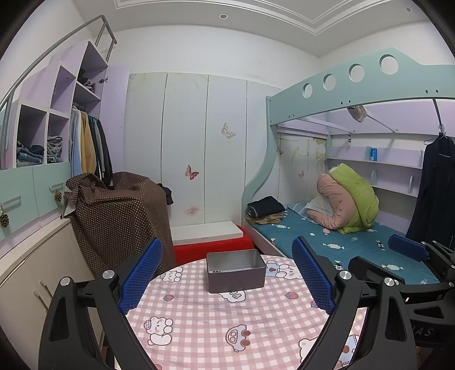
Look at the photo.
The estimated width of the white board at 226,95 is 15.5 inches.
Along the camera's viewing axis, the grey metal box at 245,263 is 19.2 inches out.
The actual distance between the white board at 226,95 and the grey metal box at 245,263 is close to 62.1 inches.
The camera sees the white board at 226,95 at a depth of 61.5 inches.
